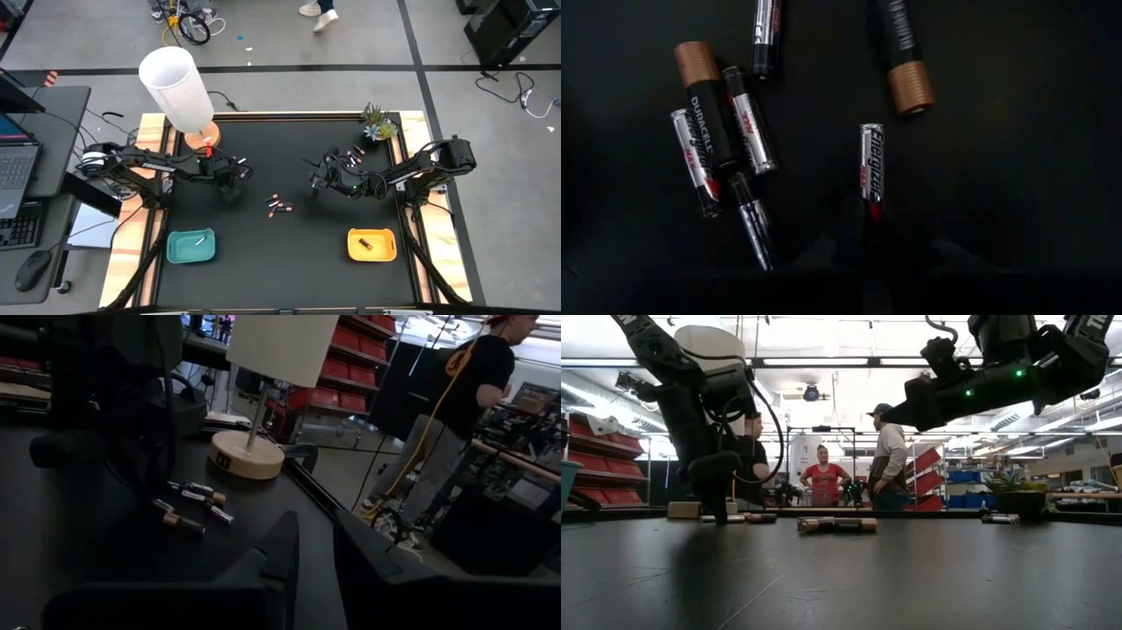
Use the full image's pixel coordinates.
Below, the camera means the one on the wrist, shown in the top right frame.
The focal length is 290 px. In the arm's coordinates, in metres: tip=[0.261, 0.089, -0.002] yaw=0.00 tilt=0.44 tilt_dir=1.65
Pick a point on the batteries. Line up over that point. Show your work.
Batteries: pixel (728, 131)
Spot straight below the gripper: (869, 208)
Gap right in the picture: about -0.054 m
Gap up in the picture: about 0.029 m
Picture right, in the arm's axes = (cos(yaw), sin(yaw)) = (cos(0.00), sin(0.00)) = (1.000, 0.000)
Picture up, in the arm's axes = (-sin(yaw), cos(yaw)) = (0.000, 1.000)
Move = gap right * picture right + gap up * picture up = -0.054 * (1.000, 0.000) + 0.029 * (0.000, 1.000) = (-0.054, 0.029) m
Goal = tip + move = (0.261, 0.089) + (-0.054, 0.029) = (0.207, 0.118) m
Distance to move = sqrt((-0.054)^2 + 0.029^2) = 0.061 m
Lined up already (within 0.02 m)? 0.061 >= 0.02, so no
